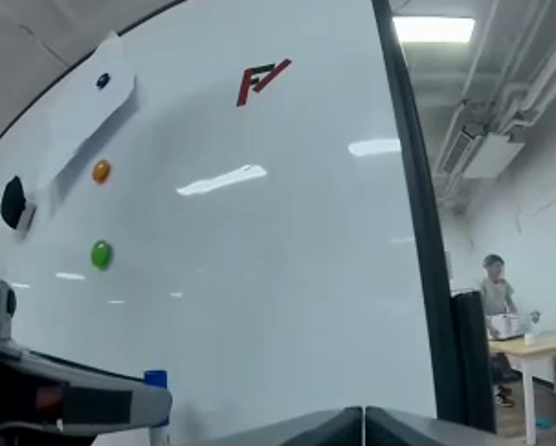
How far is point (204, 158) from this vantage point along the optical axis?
30.5 cm

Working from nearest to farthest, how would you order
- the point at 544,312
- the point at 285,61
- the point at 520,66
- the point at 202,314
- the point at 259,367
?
1. the point at 259,367
2. the point at 202,314
3. the point at 285,61
4. the point at 520,66
5. the point at 544,312

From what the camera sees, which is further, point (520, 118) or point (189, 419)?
point (520, 118)

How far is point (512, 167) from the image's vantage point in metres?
2.84

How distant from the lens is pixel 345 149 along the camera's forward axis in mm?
243

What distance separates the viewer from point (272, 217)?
9.74 inches

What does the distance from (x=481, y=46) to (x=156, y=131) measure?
2441mm

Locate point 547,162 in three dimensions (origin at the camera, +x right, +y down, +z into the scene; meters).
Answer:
(2.832, -0.824, 2.119)

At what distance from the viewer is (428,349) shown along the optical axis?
0.530 feet

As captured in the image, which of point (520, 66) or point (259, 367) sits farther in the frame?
point (520, 66)

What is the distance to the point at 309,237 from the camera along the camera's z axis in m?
0.23

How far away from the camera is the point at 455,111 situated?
238.7 centimetres

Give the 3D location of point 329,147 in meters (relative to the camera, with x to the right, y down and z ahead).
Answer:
(0.044, -0.069, 0.250)

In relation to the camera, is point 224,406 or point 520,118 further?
point 520,118

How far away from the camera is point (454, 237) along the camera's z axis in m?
4.32

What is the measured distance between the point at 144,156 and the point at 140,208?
0.230 ft

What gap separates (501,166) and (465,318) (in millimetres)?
3818

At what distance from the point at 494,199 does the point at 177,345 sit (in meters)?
4.62

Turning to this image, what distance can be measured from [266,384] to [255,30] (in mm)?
421

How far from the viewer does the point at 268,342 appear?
211mm

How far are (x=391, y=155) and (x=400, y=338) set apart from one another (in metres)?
0.15

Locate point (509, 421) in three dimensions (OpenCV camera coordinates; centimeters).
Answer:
(198.3, 176.7, 149.2)

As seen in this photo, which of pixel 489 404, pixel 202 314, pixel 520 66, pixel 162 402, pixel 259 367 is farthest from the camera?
pixel 520 66
